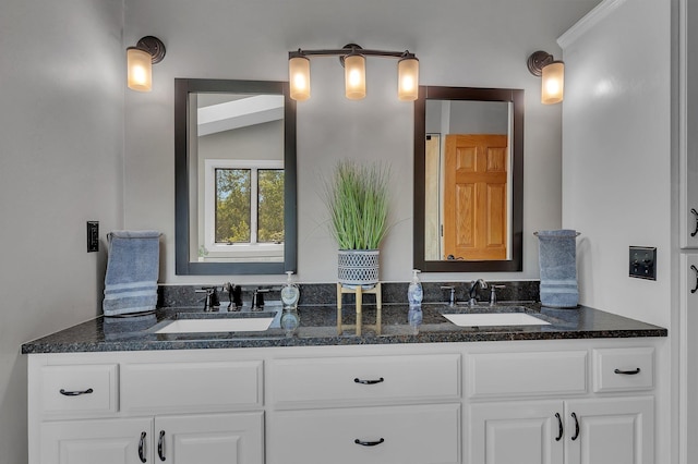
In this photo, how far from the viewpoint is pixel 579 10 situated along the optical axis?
6.59 feet

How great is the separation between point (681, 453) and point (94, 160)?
2525mm

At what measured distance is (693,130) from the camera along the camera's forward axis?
1.36 meters

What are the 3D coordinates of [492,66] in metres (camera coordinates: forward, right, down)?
(1.98, 0.73, -0.84)

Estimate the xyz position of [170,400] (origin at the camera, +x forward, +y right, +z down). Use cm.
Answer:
(126, -58, 55)

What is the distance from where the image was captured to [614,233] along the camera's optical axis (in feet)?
5.40

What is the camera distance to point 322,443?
1.30m

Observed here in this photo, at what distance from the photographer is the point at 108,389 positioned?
1.24 m

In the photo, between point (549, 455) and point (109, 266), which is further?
point (109, 266)

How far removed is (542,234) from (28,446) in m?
2.12

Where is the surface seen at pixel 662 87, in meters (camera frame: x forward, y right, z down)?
(1.40, 1.13, -0.52)

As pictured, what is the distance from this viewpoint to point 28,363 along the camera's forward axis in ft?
4.08

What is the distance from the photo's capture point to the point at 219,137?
90.4 inches

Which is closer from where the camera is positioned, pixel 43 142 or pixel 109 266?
pixel 43 142

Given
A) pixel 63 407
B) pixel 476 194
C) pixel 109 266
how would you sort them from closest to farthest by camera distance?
pixel 63 407
pixel 109 266
pixel 476 194

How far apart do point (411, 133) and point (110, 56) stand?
1.44 metres

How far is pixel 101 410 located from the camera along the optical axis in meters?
1.24

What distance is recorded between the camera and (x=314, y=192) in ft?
6.25

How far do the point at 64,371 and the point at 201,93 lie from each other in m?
1.31

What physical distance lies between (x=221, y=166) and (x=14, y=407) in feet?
5.05

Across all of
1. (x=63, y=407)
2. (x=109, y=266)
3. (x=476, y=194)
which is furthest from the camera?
(x=476, y=194)

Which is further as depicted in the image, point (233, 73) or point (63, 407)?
point (233, 73)

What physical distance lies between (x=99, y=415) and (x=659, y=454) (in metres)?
1.94
